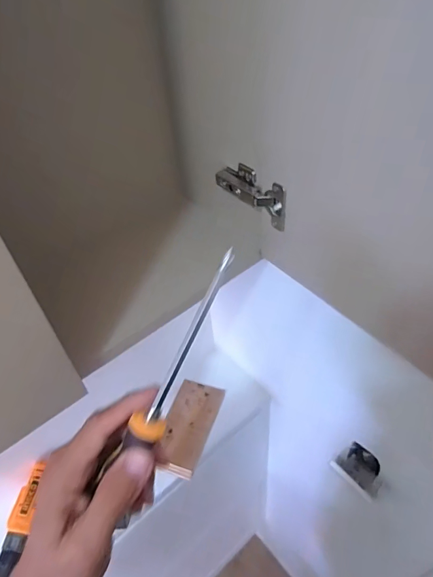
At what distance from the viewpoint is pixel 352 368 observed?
2.326 ft

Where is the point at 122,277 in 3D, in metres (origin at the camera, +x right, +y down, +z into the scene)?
(-0.135, -0.016, 0.573)

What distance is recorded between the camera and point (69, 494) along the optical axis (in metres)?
0.266

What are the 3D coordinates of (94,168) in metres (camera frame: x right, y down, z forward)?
(-0.150, -0.148, 0.492)

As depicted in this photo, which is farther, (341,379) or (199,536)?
(199,536)

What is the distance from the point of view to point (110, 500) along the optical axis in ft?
0.853

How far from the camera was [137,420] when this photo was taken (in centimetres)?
27.9

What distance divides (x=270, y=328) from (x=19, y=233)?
0.482m

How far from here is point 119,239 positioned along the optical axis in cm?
55.4

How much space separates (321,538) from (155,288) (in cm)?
94.9

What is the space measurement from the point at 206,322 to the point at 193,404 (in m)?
0.181

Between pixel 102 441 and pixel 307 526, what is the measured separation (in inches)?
41.42

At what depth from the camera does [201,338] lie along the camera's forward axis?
0.897 meters

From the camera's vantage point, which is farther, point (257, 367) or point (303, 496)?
point (303, 496)

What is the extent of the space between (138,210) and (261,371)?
18.04 inches

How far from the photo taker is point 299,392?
82.6 centimetres

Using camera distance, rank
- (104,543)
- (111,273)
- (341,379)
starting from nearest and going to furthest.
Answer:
1. (104,543)
2. (111,273)
3. (341,379)

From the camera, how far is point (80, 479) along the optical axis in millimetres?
270

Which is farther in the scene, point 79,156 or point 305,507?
point 305,507

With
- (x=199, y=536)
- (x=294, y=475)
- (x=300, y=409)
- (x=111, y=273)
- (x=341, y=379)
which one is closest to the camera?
(x=111, y=273)

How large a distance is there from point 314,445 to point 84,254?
0.676m

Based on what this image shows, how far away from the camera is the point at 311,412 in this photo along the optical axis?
0.837 metres

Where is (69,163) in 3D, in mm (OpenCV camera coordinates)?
(-169, -144, 460)
